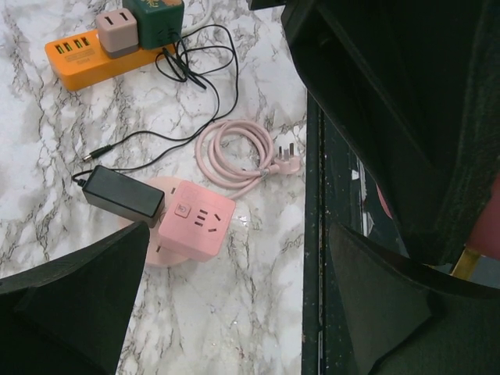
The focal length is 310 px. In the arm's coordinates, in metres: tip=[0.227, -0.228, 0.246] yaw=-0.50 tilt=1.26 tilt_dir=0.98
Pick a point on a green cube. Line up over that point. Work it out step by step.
Green cube: at (158, 17)
Where the gripper would land: (193, 278)
Error right in the image ≈ -0.069 m
Error up in the image ≈ 0.283 m
Image right, in the arm's axes = (cos(yaw), sin(yaw)) = (cos(-0.50), sin(-0.50)) = (0.878, -0.479)
Image up, in the arm's axes = (-sin(yaw), cos(yaw)) = (0.479, 0.878)
Move = error right × image right + error up × image up = -0.069 × (0.878, -0.479) + 0.283 × (0.479, 0.878) = (0.075, 0.282) m
Target = tip + move = (0.227, -0.228) + (0.075, 0.282) = (0.302, 0.054) m
Length of the move = √(0.075² + 0.282²) = 0.292 m
Lined up before the move (within 0.02 m)? 0.292 ≥ 0.02, so no
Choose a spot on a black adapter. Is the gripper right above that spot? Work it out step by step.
Black adapter: at (110, 191)
Where the gripper would land: (193, 278)
Error right in the image ≈ -0.089 m
Error up in the image ≈ 0.070 m
Image right, in the arm's axes = (cos(yaw), sin(yaw)) = (cos(-0.50), sin(-0.50)) = (0.878, -0.479)
Image up, in the arm's axes = (-sin(yaw), cos(yaw)) = (0.479, 0.878)
Move = error right × image right + error up × image up = -0.089 × (0.878, -0.479) + 0.070 × (0.479, 0.878) = (-0.045, 0.104) m
Target = tip + move = (0.227, -0.228) + (-0.045, 0.104) = (0.182, -0.124) m
Length of the move = √((-0.045)² + 0.104²) = 0.113 m
Lined up (within 0.02 m)? 0.113 ≥ 0.02, so no
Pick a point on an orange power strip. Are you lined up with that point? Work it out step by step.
Orange power strip: at (79, 60)
Where the gripper would land: (193, 278)
Error right in the image ≈ -0.157 m
Error up in the image ≈ 0.242 m
Image right, in the arm's axes = (cos(yaw), sin(yaw)) = (cos(-0.50), sin(-0.50)) = (0.878, -0.479)
Image up, in the arm's axes = (-sin(yaw), cos(yaw)) = (0.479, 0.878)
Move = error right × image right + error up × image up = -0.157 × (0.878, -0.479) + 0.242 × (0.479, 0.878) = (-0.022, 0.288) m
Target = tip + move = (0.227, -0.228) + (-0.022, 0.288) = (0.205, 0.060) m
Length of the move = √((-0.022)² + 0.288²) = 0.289 m
Lined up (within 0.02 m)? 0.289 ≥ 0.02, so no
